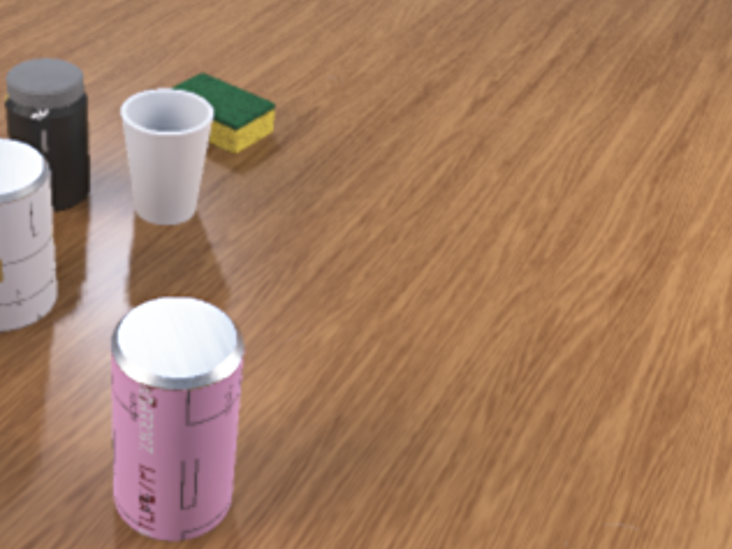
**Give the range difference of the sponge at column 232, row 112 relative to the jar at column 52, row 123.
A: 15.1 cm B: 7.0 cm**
A

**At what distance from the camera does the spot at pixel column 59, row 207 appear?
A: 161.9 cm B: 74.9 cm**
B

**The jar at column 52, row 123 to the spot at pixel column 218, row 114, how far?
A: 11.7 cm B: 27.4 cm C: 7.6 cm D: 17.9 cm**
D

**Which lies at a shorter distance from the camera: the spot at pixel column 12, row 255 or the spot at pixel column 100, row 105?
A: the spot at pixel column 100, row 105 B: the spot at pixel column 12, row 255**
B

